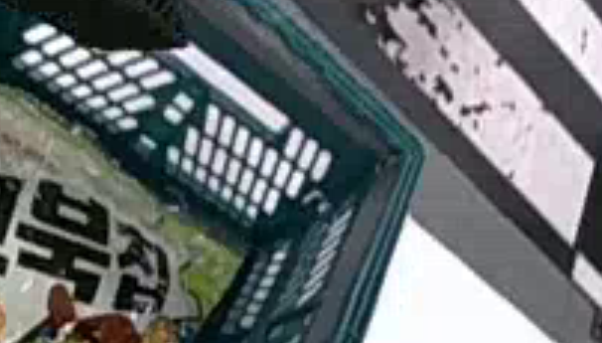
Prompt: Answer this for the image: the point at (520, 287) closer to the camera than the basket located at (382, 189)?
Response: no

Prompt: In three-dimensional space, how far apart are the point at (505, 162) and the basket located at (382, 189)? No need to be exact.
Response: ~1.6 m

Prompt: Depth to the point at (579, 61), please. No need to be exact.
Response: Somewhere near 2.3 m.

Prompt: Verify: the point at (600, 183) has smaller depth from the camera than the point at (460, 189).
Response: no

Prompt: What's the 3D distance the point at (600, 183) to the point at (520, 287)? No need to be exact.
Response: Approximately 0.7 m.

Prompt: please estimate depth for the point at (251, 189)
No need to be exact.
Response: The point at (251, 189) sits about 0.4 m away.

